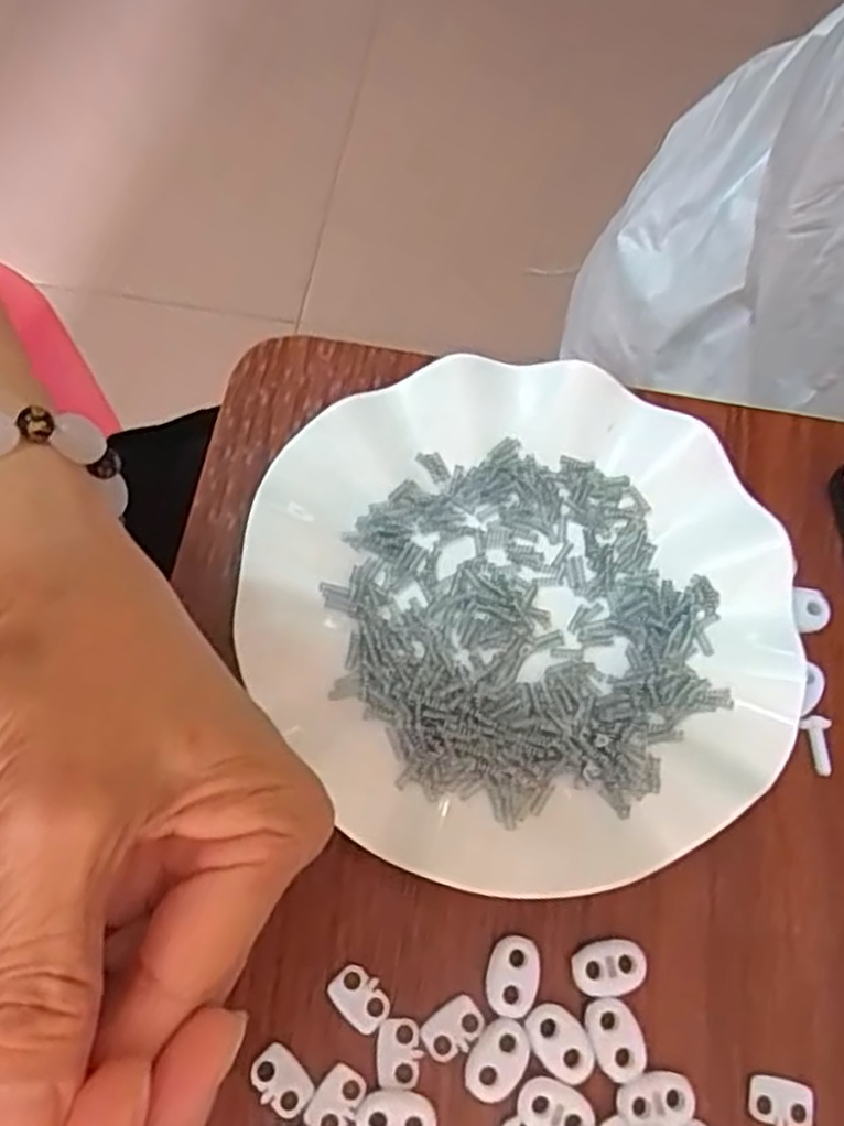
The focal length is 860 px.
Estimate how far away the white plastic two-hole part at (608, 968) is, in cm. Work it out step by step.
Edge pixels: (570, 968), (646, 968)
Real span ≈ 2.3 cm
Span in the image = 646 − 570 = 76 px
Depth = focal length × real span / span in the image = 860 × 2.3 / 76 = 26.0 cm
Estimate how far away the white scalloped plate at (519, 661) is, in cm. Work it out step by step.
Edge pixels: (232, 632), (798, 632)
Real span ≈ 19.7 cm
Span in the image = 798 − 232 = 566 px
Depth = focal length × real span / span in the image = 860 × 19.7 / 566 = 29.9 cm
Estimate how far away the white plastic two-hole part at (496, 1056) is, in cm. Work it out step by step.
Edge pixels: (521, 1025), (474, 1097)
Real span ≈ 2.5 cm
Span in the image = √((521 − 474)² + (1097 − 1025)²) = 86 px
Depth = focal length × real span / span in the image = 860 × 2.5 / 86 = 25.0 cm
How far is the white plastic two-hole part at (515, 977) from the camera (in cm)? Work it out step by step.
Edge pixels: (520, 936), (504, 1017)
Real span ≈ 2.5 cm
Span in the image = √((520 − 504)² + (1017 − 936)²) = 83 px
Depth = focal length × real span / span in the image = 860 × 2.5 / 83 = 25.9 cm
